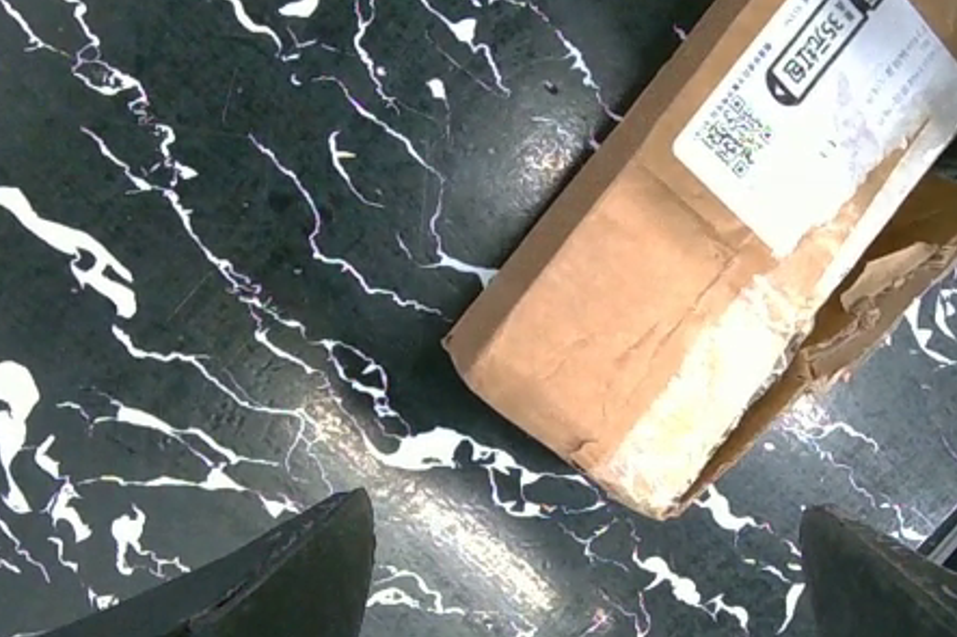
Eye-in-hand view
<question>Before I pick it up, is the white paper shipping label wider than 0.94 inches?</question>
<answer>Yes.</answer>
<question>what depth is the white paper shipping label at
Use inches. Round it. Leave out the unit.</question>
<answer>9</answer>
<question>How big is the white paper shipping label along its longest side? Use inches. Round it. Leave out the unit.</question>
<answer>3</answer>
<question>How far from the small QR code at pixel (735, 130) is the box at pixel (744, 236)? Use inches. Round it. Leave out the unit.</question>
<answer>1</answer>
